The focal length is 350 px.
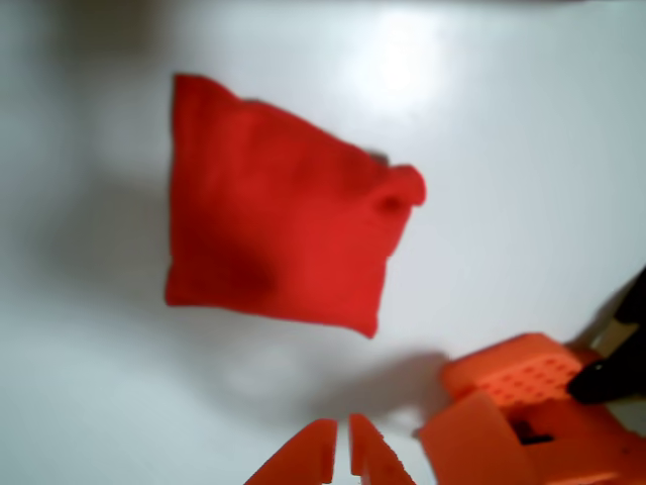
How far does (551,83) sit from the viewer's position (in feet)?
0.450

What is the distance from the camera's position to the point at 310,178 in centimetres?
13.6

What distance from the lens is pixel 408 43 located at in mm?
126

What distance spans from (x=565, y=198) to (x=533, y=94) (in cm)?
5.5

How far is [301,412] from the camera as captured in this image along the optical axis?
23.4cm

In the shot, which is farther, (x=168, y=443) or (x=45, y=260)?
(x=168, y=443)

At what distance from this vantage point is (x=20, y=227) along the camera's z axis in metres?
0.149

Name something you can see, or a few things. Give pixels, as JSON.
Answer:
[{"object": "red bag", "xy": [277, 236]}]

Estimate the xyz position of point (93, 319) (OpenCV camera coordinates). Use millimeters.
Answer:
(-115, 36, 179)

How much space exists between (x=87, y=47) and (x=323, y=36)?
0.080 metres

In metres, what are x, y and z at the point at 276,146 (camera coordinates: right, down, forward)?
(-0.017, -0.038, 0.132)

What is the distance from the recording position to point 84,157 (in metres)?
0.136

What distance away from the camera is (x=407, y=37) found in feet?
0.410

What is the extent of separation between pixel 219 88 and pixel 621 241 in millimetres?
206

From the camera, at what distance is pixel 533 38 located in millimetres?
129

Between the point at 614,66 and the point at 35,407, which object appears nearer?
the point at 614,66

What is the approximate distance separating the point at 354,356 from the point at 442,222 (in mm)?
95

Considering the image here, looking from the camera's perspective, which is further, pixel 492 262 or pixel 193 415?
pixel 193 415
